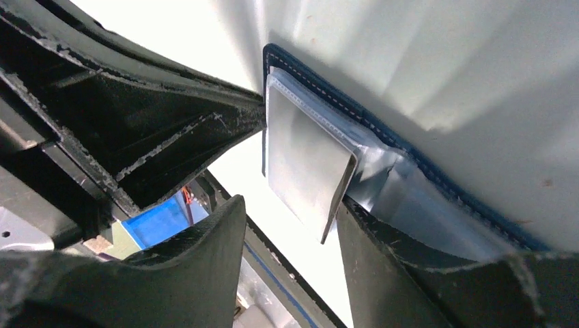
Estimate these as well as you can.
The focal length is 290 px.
I wonder if point x=232, y=216 is further away from the camera than point x=537, y=33. (yes/no)
yes
From where this photo was taken, how far away is point x=176, y=170? Answer in a sentence.
It's about 143 mm away.
depth from camera for point x=186, y=41
Tell me briefly.
About 199 mm.
Can you measure point x=232, y=216 to point x=444, y=248? Tell me briefly.
About 79 mm apart.
Please report the distance between the lens and point x=265, y=240. Tell me briefly.
312 mm, roughly.
